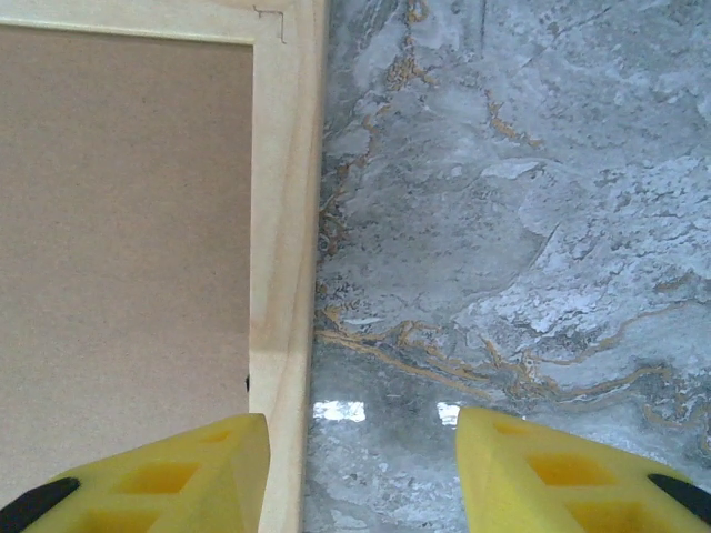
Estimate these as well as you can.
Out of the surface at column 152, row 490 and the surface at column 444, row 50, the one further from the camera is the surface at column 444, row 50.
In this image, the depth of the surface at column 91, row 57 is roughly 4.3 in.
Measured point to point, the surface at column 91, row 57 and the surface at column 378, row 358 are 4.4 in apart.
Looking through the camera, the rail at column 283, row 222 is about 4.4 in away.
In this image, the depth of the surface at column 457, row 204 is roughly 4.6 in.
